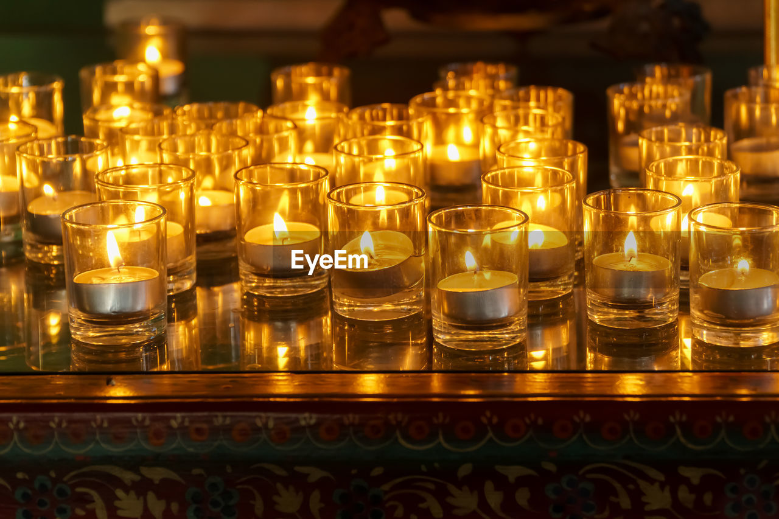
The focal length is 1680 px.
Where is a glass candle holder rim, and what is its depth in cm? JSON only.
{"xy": [128, 225], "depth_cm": 72.2}
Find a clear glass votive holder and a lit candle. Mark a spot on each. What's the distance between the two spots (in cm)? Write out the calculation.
Clear glass votive holder: at (115, 275), depth: about 73.2 cm
Lit candle: at (380, 266), depth: about 73.6 cm
Difference across the image: about 11.5 cm
Depth difference = 73.6 - 73.2 = 0.4 cm
Total distance = sqrt(difference across the image^2 + depth difference^2) = sqrt(11.5^2 + 0.4^2) = 11.5 cm
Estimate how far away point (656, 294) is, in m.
0.730
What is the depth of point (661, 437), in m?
0.679
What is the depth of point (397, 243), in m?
0.741
